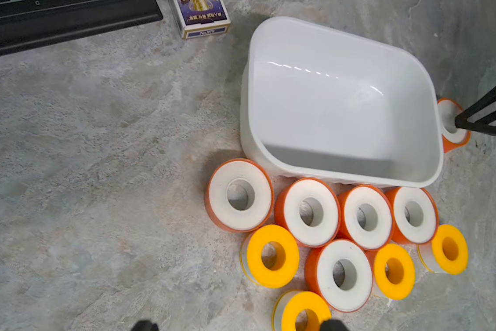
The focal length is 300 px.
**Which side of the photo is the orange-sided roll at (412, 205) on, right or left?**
right

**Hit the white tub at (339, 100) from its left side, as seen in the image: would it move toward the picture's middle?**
no

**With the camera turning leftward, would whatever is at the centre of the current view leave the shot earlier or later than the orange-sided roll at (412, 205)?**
later

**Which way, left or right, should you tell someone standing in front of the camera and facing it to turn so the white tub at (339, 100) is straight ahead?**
left

